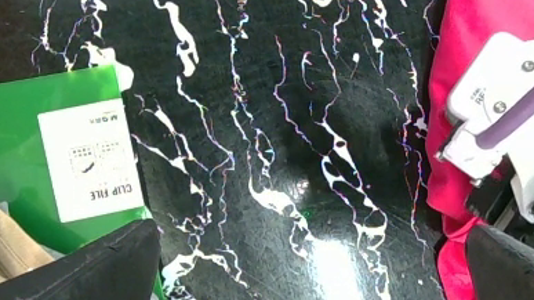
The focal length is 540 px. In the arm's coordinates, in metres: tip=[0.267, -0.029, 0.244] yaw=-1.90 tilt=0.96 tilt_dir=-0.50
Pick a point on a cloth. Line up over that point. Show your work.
Cloth: at (487, 6)
Where the gripper would land: (234, 216)
Gap right in the image: about 0.179 m
Gap up in the image: about 0.157 m
Image right, in the arm's axes = (cos(yaw), sin(yaw)) = (cos(-1.90), sin(-1.90)) = (-0.323, -0.946)
Image up, in the arm's axes = (-sin(yaw), cos(yaw)) = (0.946, -0.323)
Move = gap right * image right + gap up * image up = 0.179 * (-0.323, -0.946) + 0.157 * (0.946, -0.323) = (0.091, -0.220) m
Goal = tip + move = (0.267, -0.029) + (0.091, -0.220) = (0.358, -0.249) m
Length of the move = sqrt(0.091^2 + (-0.220)^2) = 0.238 m
Already lined up (within 0.02 m)? 0.238 >= 0.02, so no
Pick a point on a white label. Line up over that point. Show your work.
White label: at (91, 165)
Where the gripper would land: (234, 216)
Gap right in the image: about -0.092 m
Gap up in the image: about 0.032 m
Image right, in the arm's axes = (cos(yaw), sin(yaw)) = (cos(-1.90), sin(-1.90)) = (-0.323, -0.946)
Image up, in the arm's axes = (-sin(yaw), cos(yaw)) = (0.946, -0.323)
Move = gap right * image right + gap up * image up = -0.092 * (-0.323, -0.946) + 0.032 * (0.946, -0.323) = (0.060, 0.077) m
Goal = tip + move = (0.267, -0.029) + (0.060, 0.077) = (0.327, 0.048) m
Length of the move = sqrt(0.060^2 + 0.077^2) = 0.098 m
Already lined up (within 0.02 m)? 0.098 >= 0.02, so no
